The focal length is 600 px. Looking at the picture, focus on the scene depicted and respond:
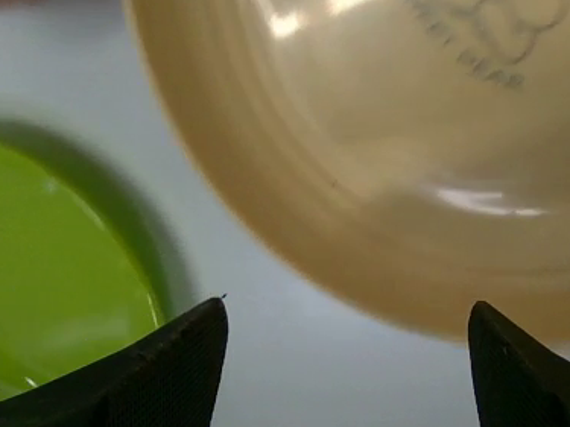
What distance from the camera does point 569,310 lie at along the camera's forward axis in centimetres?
16.1

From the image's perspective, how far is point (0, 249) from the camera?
275 mm

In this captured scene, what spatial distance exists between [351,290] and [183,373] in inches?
3.02

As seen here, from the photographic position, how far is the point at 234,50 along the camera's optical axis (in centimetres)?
18.9

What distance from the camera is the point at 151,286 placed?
0.243 metres

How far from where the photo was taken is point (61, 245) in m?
0.258

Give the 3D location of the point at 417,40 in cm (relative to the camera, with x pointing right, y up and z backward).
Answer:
(3.7, 4.9, -16.7)

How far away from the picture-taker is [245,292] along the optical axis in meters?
0.231

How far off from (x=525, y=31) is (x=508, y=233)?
0.194ft

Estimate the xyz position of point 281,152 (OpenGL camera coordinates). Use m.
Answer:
(-0.001, 0.019, -0.194)

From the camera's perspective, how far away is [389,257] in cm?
18.8

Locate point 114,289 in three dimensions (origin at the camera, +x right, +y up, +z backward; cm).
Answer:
(-6.9, -3.1, -25.5)

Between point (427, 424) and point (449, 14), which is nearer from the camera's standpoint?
point (449, 14)

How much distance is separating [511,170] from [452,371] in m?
0.079

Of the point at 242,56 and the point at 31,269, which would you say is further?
the point at 31,269

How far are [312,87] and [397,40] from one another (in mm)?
31

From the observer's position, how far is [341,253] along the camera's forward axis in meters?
0.189

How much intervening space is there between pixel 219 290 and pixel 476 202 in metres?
0.107

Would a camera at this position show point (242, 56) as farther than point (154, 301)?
No

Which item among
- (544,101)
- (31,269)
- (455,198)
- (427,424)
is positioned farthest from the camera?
(31,269)

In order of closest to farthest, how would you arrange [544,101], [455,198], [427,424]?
[544,101], [455,198], [427,424]

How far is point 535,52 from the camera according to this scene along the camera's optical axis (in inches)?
6.08

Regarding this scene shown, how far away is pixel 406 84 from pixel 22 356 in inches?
9.07
